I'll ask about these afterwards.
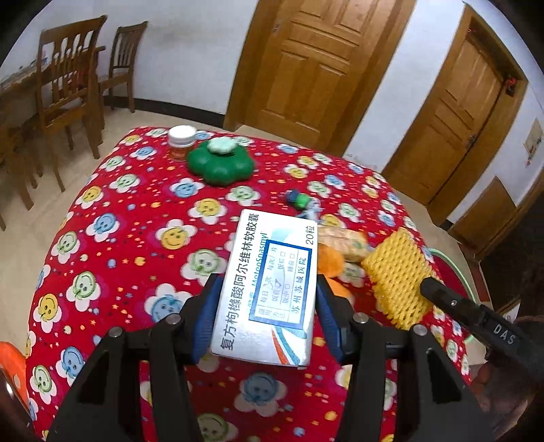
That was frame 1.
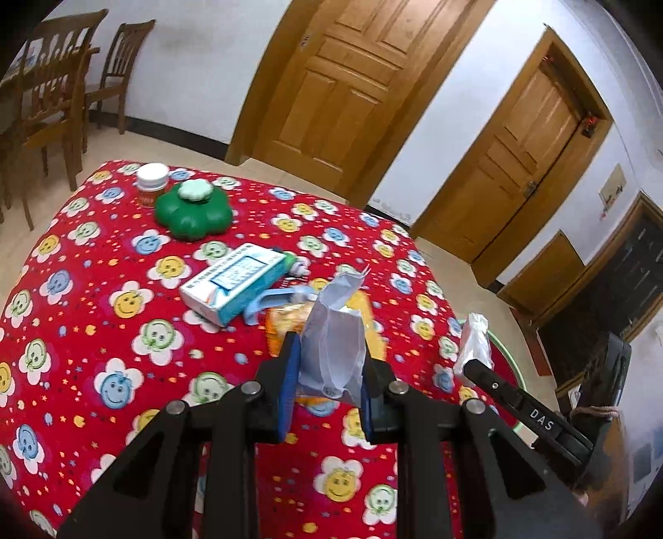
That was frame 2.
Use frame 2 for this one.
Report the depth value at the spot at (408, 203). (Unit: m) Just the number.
1.581

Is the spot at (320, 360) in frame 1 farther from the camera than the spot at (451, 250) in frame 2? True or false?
false

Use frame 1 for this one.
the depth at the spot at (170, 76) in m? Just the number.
1.255

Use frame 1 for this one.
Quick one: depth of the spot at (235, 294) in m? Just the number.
0.100

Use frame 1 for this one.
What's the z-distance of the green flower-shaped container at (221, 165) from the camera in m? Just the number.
0.255

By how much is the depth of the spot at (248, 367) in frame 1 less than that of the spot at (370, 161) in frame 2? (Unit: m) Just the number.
1.411

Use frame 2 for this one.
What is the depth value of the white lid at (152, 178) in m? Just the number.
0.219

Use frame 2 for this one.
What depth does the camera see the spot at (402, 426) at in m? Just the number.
0.061

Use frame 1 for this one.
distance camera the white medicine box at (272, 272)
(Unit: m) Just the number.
0.109

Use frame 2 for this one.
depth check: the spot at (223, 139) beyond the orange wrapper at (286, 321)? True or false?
true

